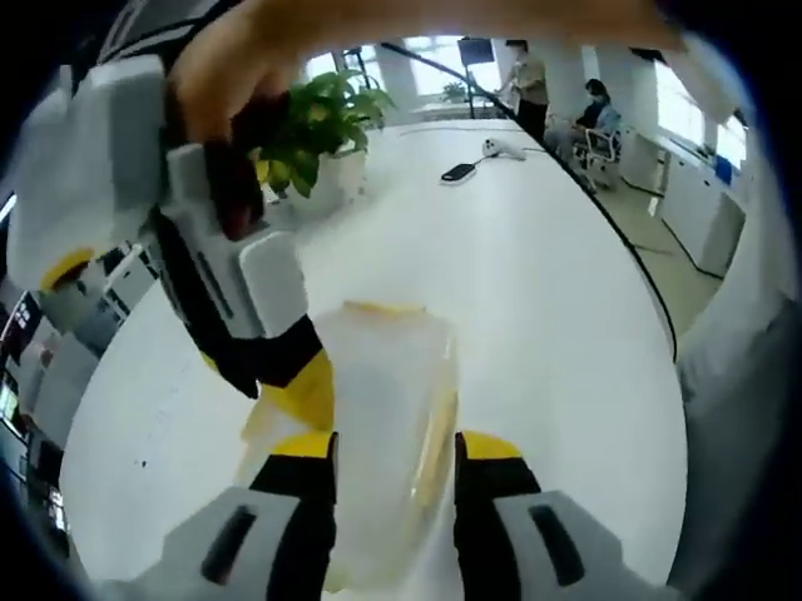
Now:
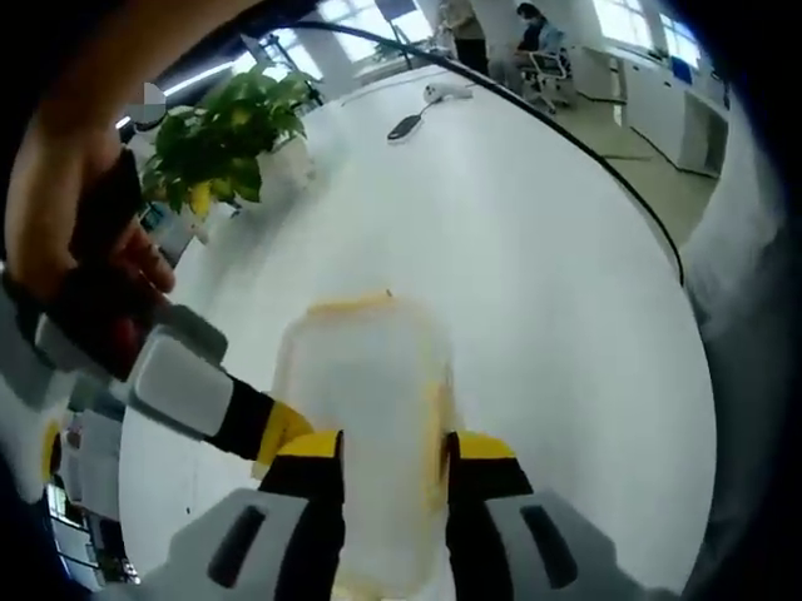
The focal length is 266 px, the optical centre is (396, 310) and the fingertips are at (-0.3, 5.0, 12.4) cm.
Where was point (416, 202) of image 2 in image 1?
[457, 241]
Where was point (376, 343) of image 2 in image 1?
[399, 351]
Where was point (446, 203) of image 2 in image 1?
[484, 249]
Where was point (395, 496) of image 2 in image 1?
[381, 501]
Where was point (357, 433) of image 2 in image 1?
[353, 436]
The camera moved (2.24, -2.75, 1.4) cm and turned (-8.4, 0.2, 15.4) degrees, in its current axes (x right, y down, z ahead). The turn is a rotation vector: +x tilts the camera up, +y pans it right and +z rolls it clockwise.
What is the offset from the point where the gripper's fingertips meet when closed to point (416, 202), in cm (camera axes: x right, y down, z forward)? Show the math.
In image 1: (457, 241)
Lens distortion: too large to triangulate
Depth ≈ 31.1 cm
Right of the camera ≈ 2.5 cm
Down from the camera ≈ -13.6 cm
Offset = (right, down, depth) - fingertips = (2.5, -13.6, 31.1) - (-0.3, 5.0, 12.4) = (2.8, -18.6, 18.7) cm
Between the fingers? no
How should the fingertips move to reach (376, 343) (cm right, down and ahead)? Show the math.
In image 1: (399, 351)
Lens distortion: small
Corrected for the turn = (399, 351) rotated by (8.4, -0.2, -15.4) degrees = (404, 310)
Parallax in y = 310 - 343 = -33 px
Pixels from centre = 310 - 310 = 0 px
Depth = (focal length × move down - pixels from centre × move ahead) / parallax = (266 × (-2.75) - 0 × 1.4) / (-33) = (-731.5 - 0) / (-33) = -731.5 / (-33) = 22.2 cm
Right of the camera = (x - centre x) × depth / focal length = (376 - 396) × 22.2 / 266 = -1.7 cm
Down from the camera = (y - centre y) × depth / focal length = (343 - 310) × 22.2 / 266 = 2.8 cm
Offset = (right, down, depth) - fingertips = (-1.7, 2.8, 22.2) - (-0.3, 5.0, 12.4) = (-1.4, -2.2, 9.8) cm
Between the fingers? no
